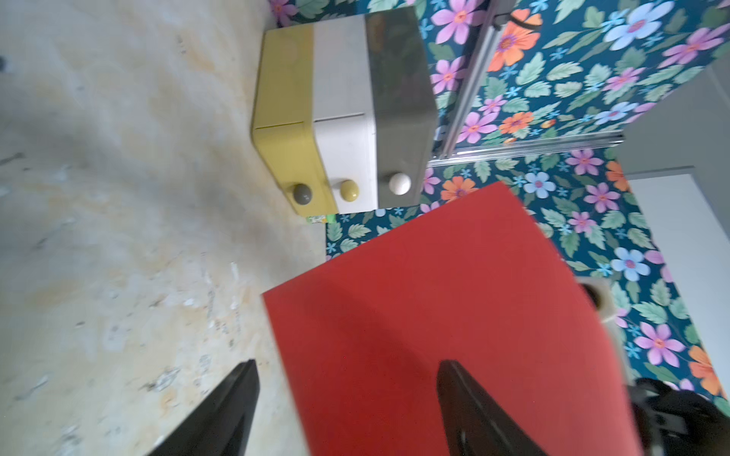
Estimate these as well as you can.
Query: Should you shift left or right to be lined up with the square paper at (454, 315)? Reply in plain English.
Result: Right, I think.
